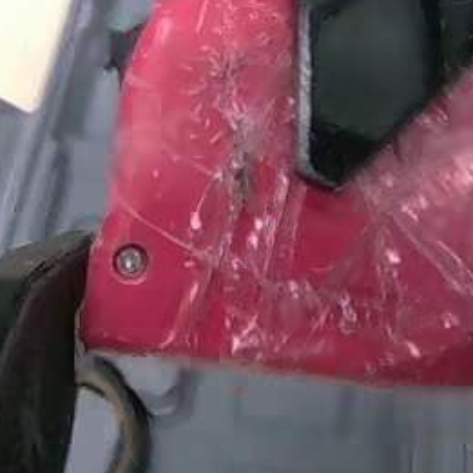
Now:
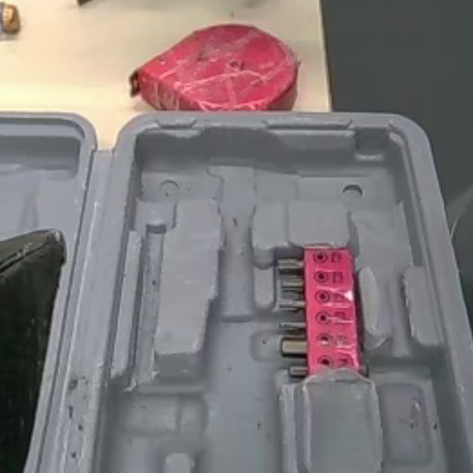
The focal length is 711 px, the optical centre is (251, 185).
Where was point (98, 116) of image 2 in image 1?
out of view
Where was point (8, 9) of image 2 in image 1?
out of view
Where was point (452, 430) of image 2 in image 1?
out of view
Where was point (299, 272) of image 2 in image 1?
out of view
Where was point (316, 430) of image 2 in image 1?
out of view
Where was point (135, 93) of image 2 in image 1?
out of view
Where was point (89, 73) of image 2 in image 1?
out of view
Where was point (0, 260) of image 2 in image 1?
on the gripper
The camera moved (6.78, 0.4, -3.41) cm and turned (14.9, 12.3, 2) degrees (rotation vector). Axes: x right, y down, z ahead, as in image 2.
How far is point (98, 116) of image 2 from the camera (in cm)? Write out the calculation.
Match in image 1: out of view, so can't triangulate
Estimated depth ≈ 30.4 cm
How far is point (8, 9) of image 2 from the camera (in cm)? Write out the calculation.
Match in image 1: out of view, so can't triangulate
Estimated depth ≈ 33.0 cm
